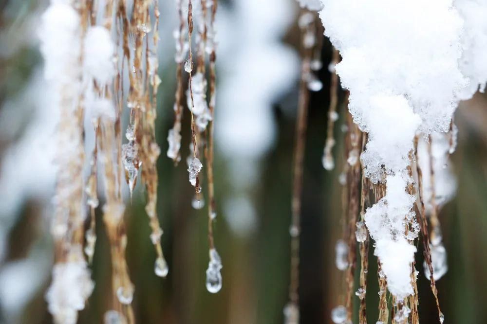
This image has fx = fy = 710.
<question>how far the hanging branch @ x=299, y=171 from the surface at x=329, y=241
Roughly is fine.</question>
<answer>5 cm or so.</answer>
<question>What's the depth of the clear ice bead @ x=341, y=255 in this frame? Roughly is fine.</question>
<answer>The depth is 22 cm.</answer>
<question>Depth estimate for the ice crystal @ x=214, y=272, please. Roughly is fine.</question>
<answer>Depth: 18 cm.</answer>
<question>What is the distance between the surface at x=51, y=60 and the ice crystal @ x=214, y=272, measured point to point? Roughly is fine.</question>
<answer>It's about 7 cm.</answer>
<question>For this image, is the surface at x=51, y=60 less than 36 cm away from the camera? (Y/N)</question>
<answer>Y</answer>
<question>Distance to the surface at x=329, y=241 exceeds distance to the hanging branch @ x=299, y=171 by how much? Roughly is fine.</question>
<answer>My estimate is 4 cm.</answer>
